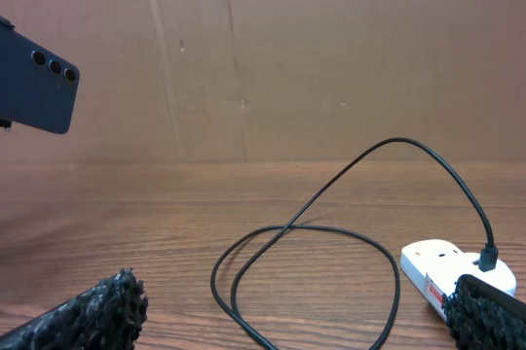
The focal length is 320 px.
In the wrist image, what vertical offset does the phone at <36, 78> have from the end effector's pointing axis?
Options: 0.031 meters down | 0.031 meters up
0.031 meters up
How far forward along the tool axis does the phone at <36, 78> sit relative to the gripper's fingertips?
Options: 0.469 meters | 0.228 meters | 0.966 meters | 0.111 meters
0.228 meters
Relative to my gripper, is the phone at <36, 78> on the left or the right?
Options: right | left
left
